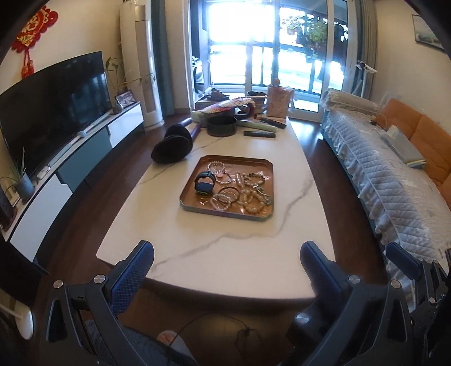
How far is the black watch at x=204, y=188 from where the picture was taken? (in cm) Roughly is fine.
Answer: Roughly 49 cm.
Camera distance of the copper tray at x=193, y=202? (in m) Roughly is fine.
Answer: It's roughly 0.48 m from the lens.
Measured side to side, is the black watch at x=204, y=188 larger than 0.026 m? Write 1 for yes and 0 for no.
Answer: 1
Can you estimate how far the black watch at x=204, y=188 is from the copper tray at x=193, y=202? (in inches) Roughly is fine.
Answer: Best guess: 2 in.
